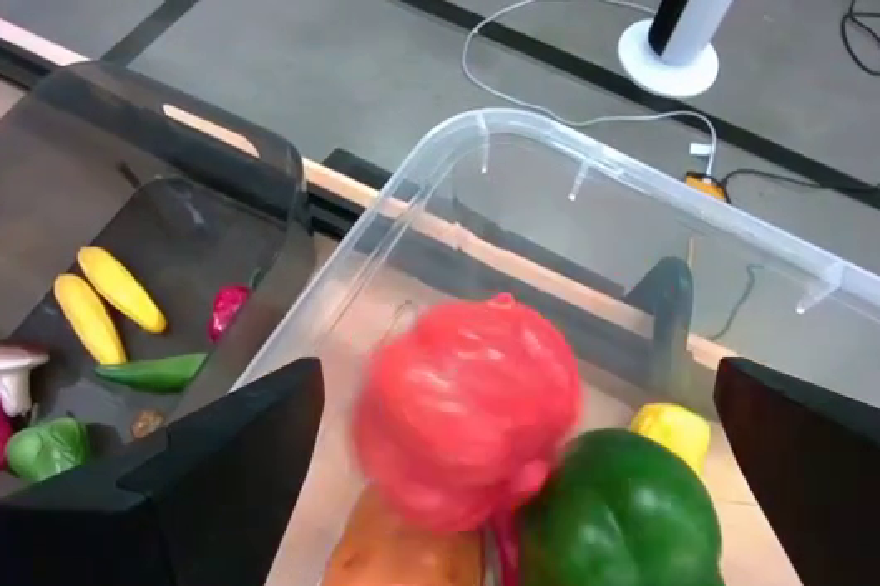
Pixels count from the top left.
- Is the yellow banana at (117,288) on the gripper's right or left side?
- The yellow banana at (117,288)? left.
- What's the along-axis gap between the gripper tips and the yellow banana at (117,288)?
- Something like 17.1 centimeters.
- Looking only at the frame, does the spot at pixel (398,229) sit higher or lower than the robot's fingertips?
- The spot at pixel (398,229) is higher in the frame.
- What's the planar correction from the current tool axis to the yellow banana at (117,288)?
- The gripper should go 20.4 centimeters to the left and 4.0 centimeters down.
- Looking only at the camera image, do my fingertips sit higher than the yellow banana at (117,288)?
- No.
